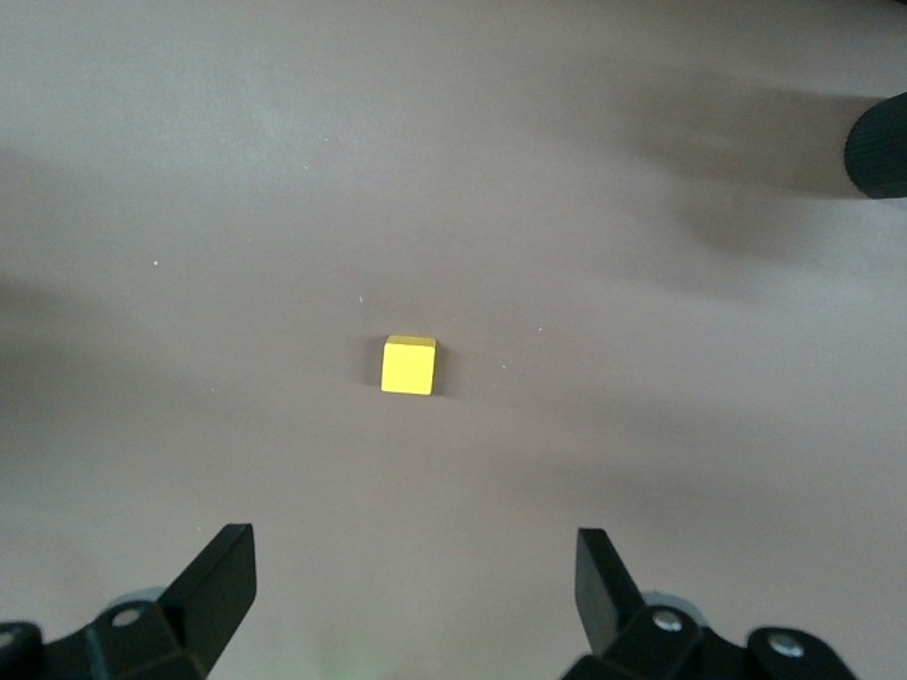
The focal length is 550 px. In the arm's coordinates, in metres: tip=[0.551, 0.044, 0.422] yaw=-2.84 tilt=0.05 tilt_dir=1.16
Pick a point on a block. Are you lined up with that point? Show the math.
Block: pixel (408, 366)
Going straight down, the gripper lands at: (456, 336)
Gap right in the image ≈ -0.046 m
Gap up in the image ≈ -0.022 m
Image right, in the arm's axes = (cos(yaw), sin(yaw)) = (cos(-2.84), sin(-2.84)) = (-0.955, -0.297)
Image up, in the arm's axes = (-sin(yaw), cos(yaw)) = (0.297, -0.955)
Move = gap right · image right + gap up · image up = -0.046 · (-0.955, -0.297) + (-0.022) · (0.297, -0.955) = (0.037, 0.035) m
Target = tip + move = (0.551, 0.044) + (0.037, 0.035) = (0.588, 0.079) m
Length of the move = √(0.037² + 0.035²) = 0.051 m
Lined up (within 0.02 m)? 0.051 ≥ 0.02, so no
